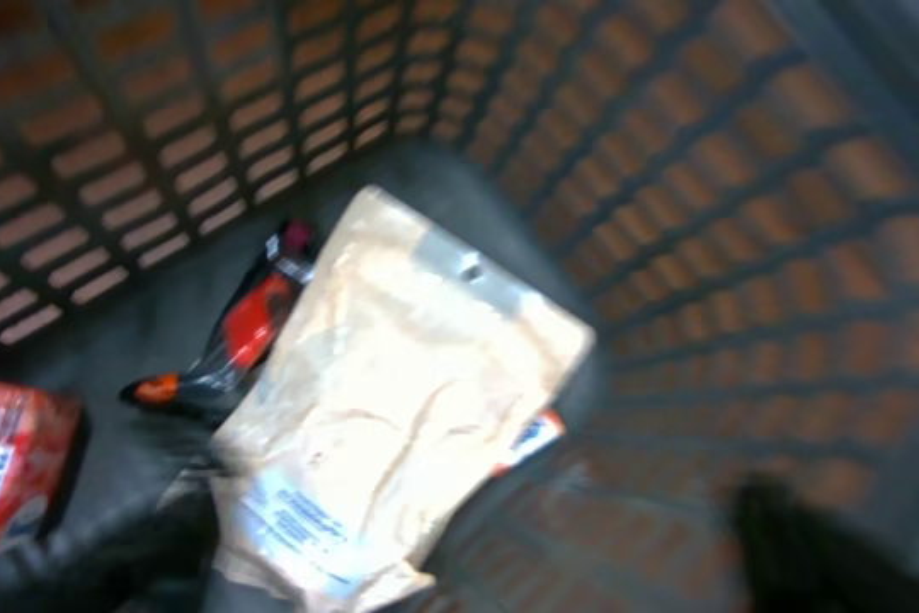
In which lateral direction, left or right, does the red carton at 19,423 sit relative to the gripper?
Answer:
Left for the red carton at 19,423.
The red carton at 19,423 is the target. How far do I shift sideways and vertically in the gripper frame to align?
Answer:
It's 207 mm to the left and 81 mm down in the gripper's frame.
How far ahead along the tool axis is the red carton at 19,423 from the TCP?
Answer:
Something like 125 mm.
